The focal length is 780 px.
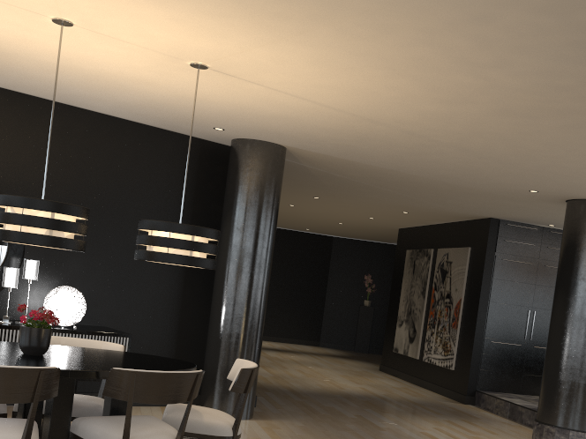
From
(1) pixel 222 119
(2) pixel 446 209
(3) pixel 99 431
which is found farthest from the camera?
(2) pixel 446 209

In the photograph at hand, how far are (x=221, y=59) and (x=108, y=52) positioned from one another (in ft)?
2.60

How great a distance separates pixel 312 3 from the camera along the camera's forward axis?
3.94 metres

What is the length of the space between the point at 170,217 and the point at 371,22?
426 centimetres

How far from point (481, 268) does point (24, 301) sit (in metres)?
6.57

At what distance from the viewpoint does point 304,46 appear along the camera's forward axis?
462 centimetres

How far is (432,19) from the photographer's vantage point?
12.8 feet

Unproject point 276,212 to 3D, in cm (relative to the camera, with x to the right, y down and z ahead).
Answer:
(-16, -7, 785)

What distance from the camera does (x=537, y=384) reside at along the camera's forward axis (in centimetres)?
1120

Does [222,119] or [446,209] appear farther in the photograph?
[446,209]

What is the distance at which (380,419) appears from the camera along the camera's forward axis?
8.64 m

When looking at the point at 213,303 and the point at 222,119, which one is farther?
the point at 213,303

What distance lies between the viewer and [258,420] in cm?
766

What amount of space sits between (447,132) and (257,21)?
2403 millimetres

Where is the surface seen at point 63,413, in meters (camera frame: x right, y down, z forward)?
(-1.33, 1.13, 4.50)

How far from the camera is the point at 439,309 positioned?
12307mm

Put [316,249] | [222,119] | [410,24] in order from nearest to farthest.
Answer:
[410,24], [222,119], [316,249]

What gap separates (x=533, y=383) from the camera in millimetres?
11184

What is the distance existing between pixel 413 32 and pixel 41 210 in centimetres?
225

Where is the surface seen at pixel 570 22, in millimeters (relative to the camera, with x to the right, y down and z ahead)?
(1275, -899, 3661)

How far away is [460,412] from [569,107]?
5.99 m

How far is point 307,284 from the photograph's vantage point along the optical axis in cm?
1895

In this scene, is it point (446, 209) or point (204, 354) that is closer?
point (204, 354)
